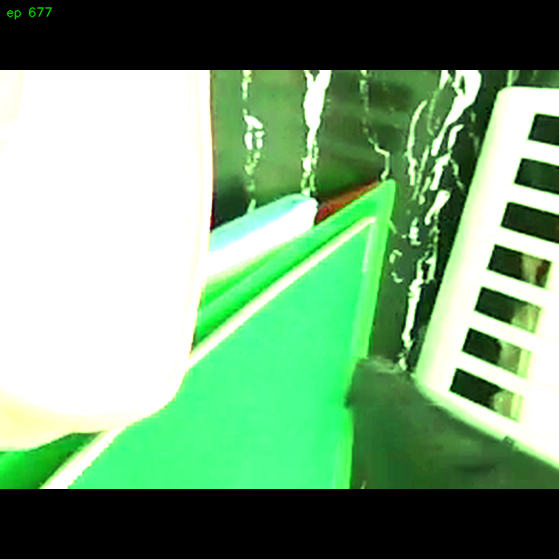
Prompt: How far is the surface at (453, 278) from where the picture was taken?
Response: 44.0 cm

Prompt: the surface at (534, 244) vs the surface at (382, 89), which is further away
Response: the surface at (534, 244)

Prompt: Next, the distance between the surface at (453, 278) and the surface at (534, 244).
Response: 4.8 cm

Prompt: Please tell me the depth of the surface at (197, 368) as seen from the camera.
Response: 24.4 cm

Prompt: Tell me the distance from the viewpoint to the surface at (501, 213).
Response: 42.3 cm

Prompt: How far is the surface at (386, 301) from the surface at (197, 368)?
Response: 19.6 cm

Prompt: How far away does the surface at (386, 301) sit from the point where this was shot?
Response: 42.3 cm

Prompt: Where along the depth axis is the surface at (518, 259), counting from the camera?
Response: 42.5 cm

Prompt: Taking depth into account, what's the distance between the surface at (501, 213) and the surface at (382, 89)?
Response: 10.7 cm

